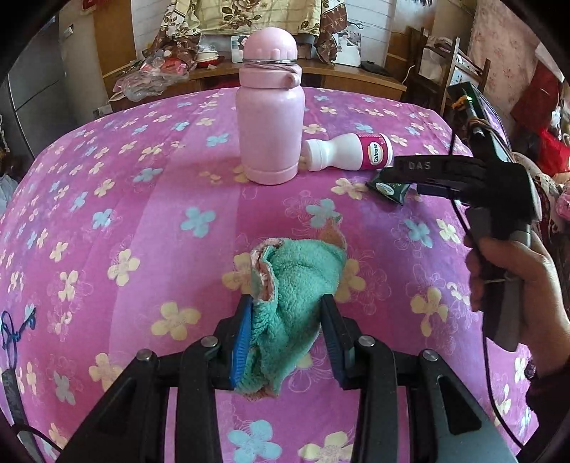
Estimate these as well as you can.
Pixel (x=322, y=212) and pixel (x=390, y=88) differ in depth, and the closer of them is pixel (x=322, y=212).
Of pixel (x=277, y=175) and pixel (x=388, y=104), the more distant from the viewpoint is pixel (x=388, y=104).
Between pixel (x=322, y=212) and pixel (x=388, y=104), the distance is 52 centimetres.
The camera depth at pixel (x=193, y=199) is 23 centimetres.
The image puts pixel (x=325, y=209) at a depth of 22 centimetres.
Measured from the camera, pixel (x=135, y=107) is 46 centimetres away.
